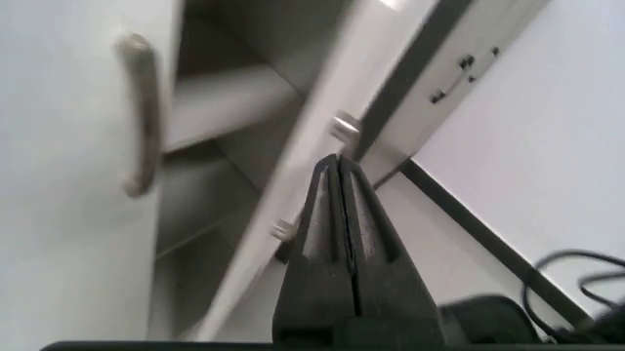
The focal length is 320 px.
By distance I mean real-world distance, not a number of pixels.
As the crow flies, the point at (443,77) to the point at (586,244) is 28.0in.
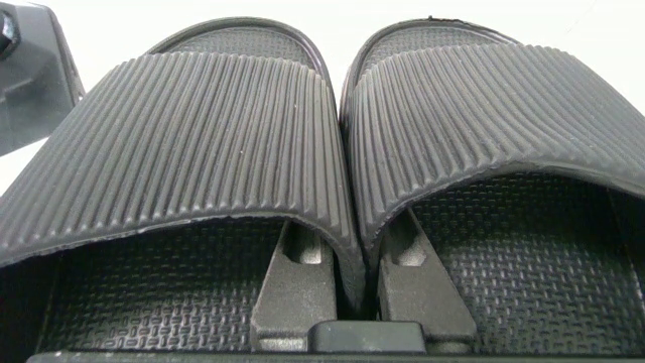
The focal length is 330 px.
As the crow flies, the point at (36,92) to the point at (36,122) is 1.3in.
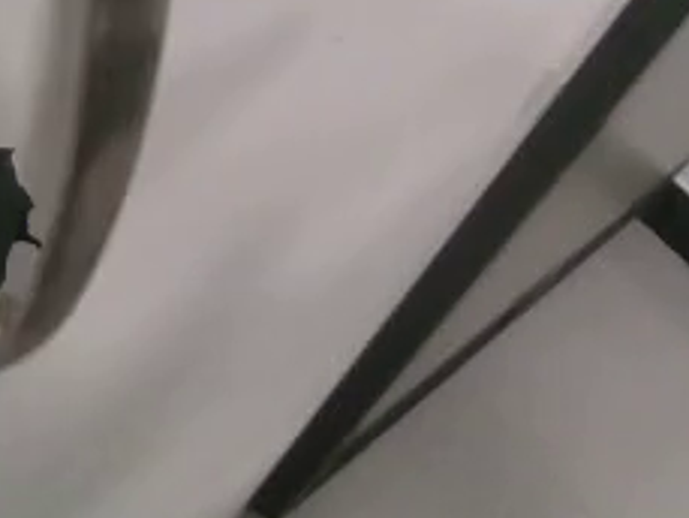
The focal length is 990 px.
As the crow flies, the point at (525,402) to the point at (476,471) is 3.6in.
